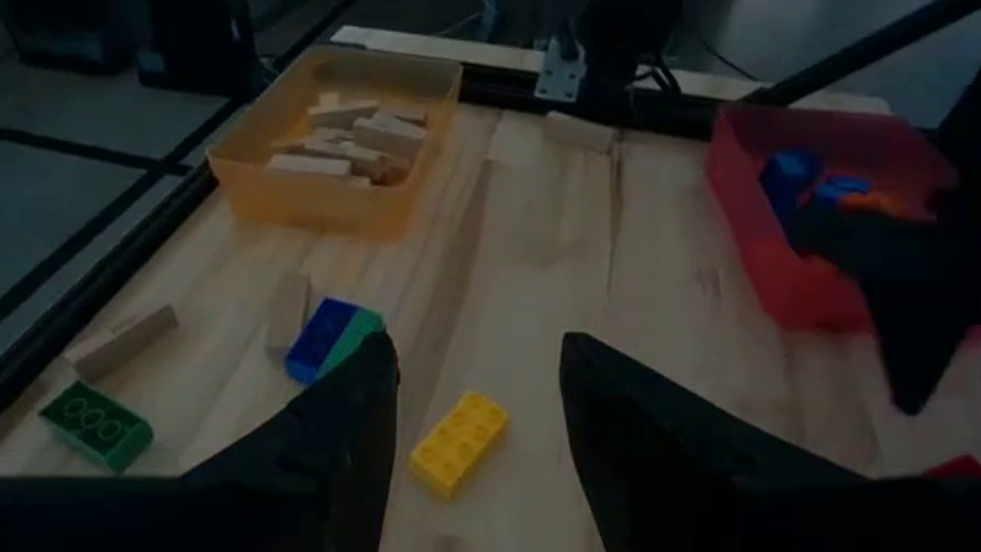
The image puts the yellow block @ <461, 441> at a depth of 35.4 cm.
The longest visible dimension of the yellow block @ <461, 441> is 6.8 cm.
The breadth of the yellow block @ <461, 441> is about 3.5 cm.
